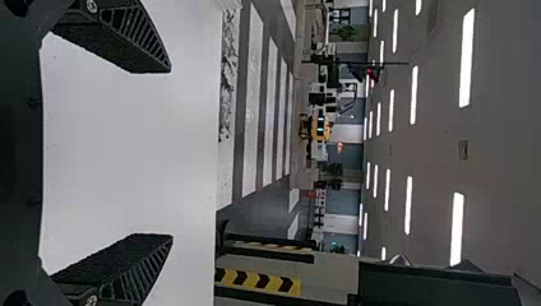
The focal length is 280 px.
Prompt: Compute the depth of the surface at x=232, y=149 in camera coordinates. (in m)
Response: Roughly 2.809 metres from the viewpoint.

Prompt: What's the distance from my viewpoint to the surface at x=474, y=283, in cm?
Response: Roughly 133.3 centimetres.

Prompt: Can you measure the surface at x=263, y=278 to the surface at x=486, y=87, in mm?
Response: roughly 3197 millimetres

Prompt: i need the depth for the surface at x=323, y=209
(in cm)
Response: It's about 1236.8 centimetres away.

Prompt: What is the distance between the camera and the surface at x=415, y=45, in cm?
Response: The surface at x=415, y=45 sits about 604.2 centimetres away.

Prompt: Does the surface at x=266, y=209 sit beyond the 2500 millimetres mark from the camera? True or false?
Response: true

